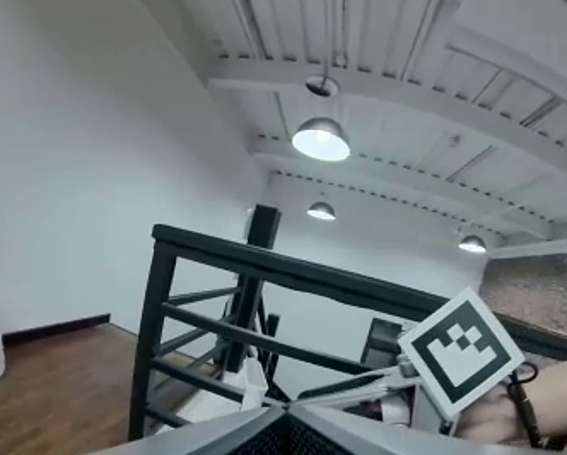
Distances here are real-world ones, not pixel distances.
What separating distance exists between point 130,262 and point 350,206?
4537mm

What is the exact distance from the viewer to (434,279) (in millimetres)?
5119

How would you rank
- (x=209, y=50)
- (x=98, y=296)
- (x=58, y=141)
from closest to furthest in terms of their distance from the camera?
(x=58, y=141) < (x=98, y=296) < (x=209, y=50)

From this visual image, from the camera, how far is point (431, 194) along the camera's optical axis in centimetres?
398.4

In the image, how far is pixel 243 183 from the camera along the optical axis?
4580mm

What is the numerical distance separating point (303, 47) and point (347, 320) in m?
4.709

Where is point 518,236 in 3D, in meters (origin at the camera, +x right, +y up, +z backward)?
(4.898, 0.042, -4.413)

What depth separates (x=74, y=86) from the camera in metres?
1.382

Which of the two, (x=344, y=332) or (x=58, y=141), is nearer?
(x=58, y=141)

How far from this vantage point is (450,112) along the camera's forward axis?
2246 millimetres

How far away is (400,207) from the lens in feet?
18.021

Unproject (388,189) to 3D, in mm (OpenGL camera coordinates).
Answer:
(2114, 825, -5153)

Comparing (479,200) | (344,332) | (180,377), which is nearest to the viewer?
(180,377)

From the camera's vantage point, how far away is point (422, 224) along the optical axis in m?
5.365

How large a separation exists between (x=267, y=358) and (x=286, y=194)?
3.722 meters

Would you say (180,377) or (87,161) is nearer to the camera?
(180,377)

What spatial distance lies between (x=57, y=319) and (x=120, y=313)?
0.744 meters

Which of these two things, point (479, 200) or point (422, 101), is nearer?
point (422, 101)

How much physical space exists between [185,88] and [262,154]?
84.03 inches

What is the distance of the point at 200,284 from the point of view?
11.989 feet

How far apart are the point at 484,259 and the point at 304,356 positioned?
6.347 metres

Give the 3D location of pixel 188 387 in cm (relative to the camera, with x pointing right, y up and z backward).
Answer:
(-48.9, -79.4, -109.8)

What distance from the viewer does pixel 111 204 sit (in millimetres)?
1956
